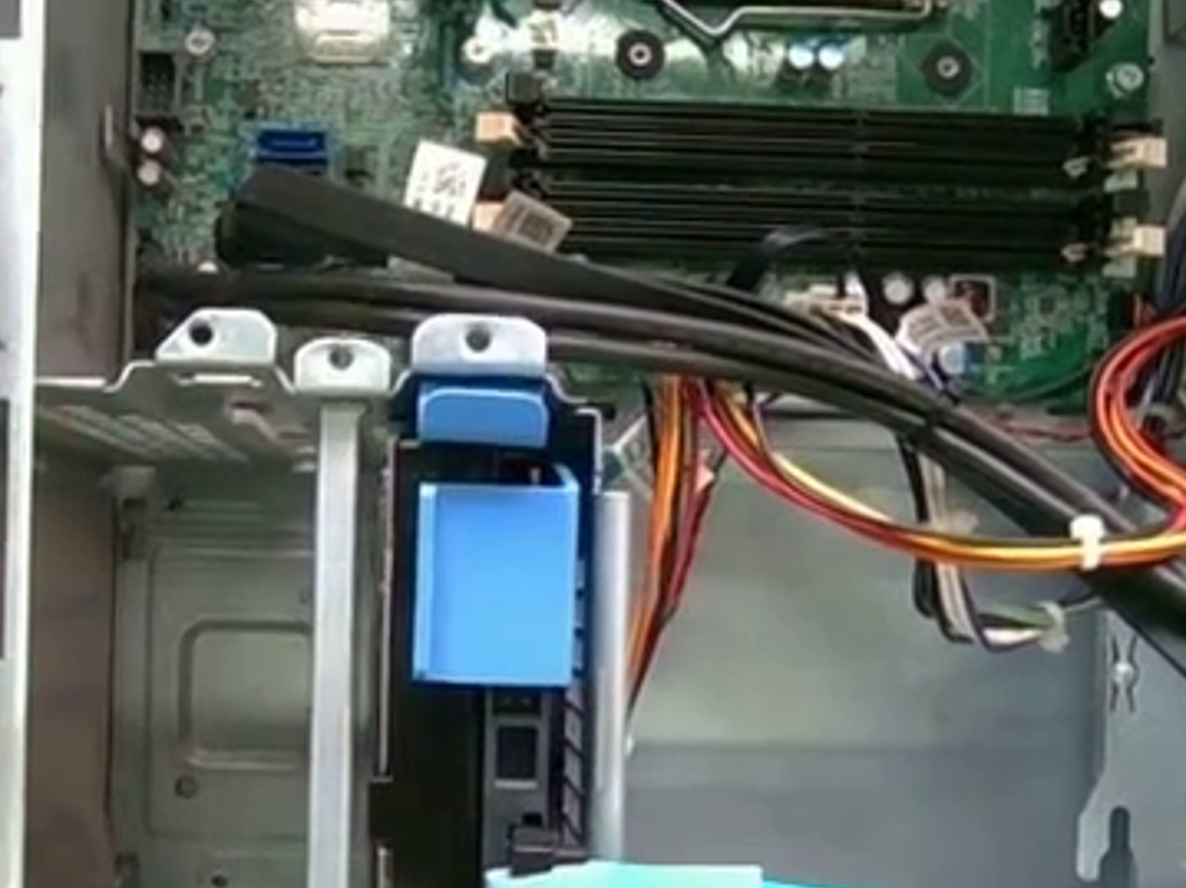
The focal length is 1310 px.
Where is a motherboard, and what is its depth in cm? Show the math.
Pixel: (715, 4)
Opposite edges: (140, 75), (1148, 75)
Size in pixels = 1148 - 140 = 1008 px
Physical size ≈ 24.3 cm
Distance = focal length · physical size / size in pixels = 1310 · 24.3 / 1008 = 31.6 cm
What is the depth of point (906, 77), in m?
0.314
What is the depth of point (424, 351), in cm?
17.0
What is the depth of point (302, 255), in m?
0.265
